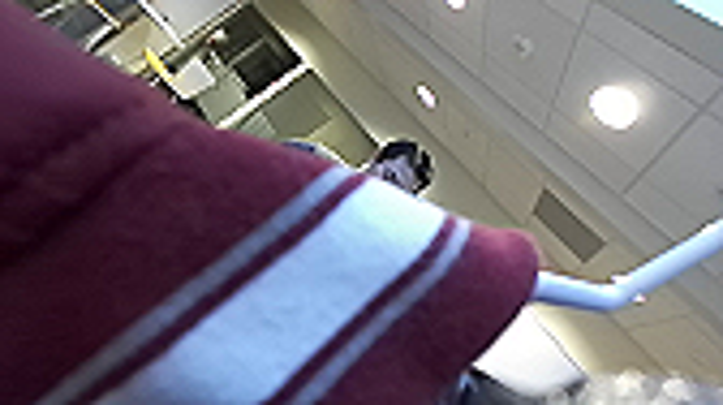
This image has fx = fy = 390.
Looking through the camera, point x=449, y=71 is about 2.66m away.
